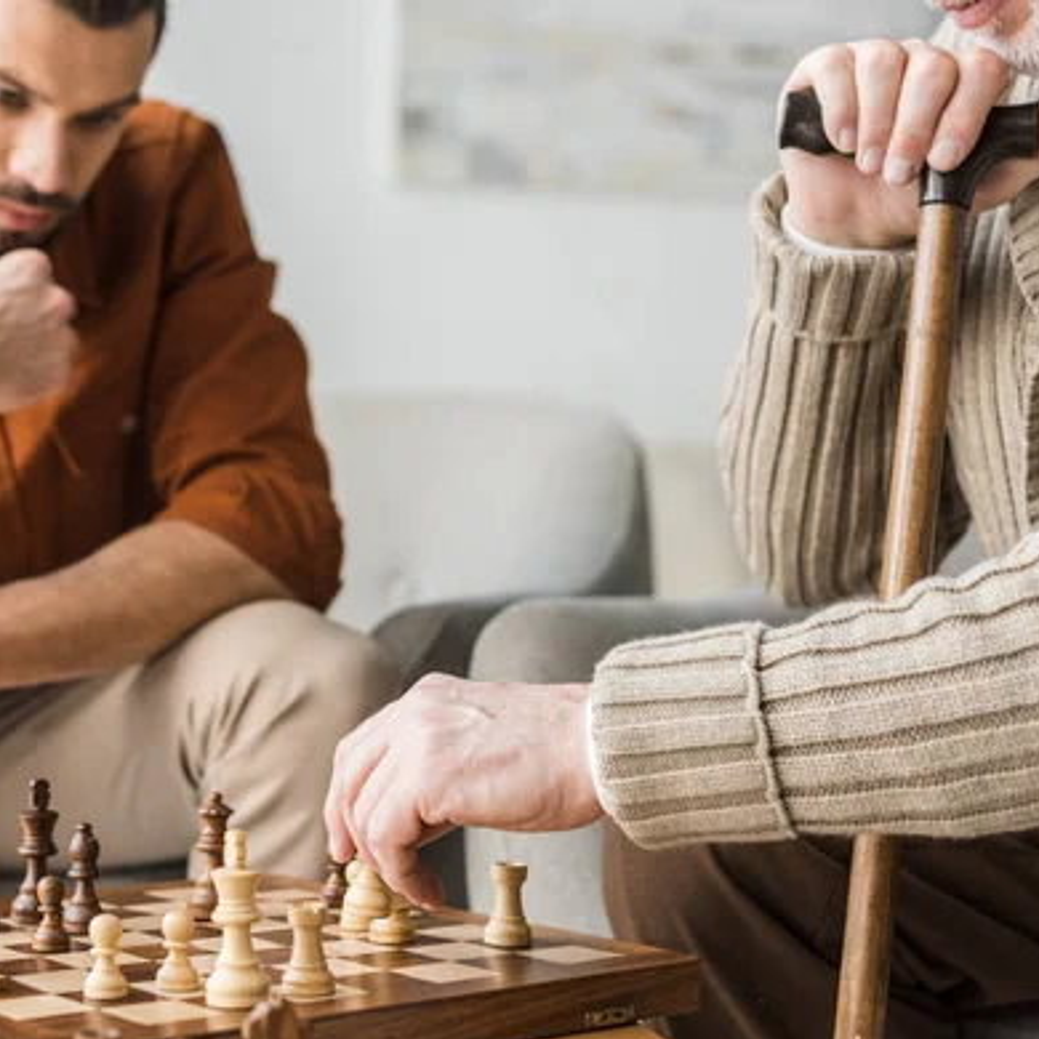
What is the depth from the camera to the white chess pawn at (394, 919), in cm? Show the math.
Opposite edges: (394, 896), (394, 948)
True span parallel to the image plane ≈ 3.2 cm
Span in pixels = 948 − 896 = 52 px
Focal length ≈ 1970 px
Distance = focal length × true span ÷ span in pixels = 1970 × 3.2 ÷ 52 = 121.2 cm
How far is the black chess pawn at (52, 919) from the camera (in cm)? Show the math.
Opposite edges: (50, 874), (50, 954)
True span parallel to the image plane ≈ 4.8 cm
Span in pixels = 954 − 874 = 80 px
Distance = focal length × true span ÷ span in pixels = 1970 × 4.8 ÷ 80 = 118.2 cm
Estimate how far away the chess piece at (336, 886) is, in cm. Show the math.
Opposite edges: (341, 863), (329, 911)
True span parallel to the image plane ≈ 3.4 cm
Span in pixels = √((341 − 329)² + (911 − 863)²) = 49 px
Distance = focal length × true span ÷ span in pixels = 1970 × 3.4 ÷ 49 = 136.7 cm
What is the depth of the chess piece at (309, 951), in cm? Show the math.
Opposite edges: (317, 902), (305, 1002)
True span parallel to the image plane ≈ 5.3 cm
Span in pixels = √((317 − 305)² + (1002 − 902)²) = 101 px
Distance = focal length × true span ÷ span in pixels = 1970 × 5.3 ÷ 101 = 103.4 cm
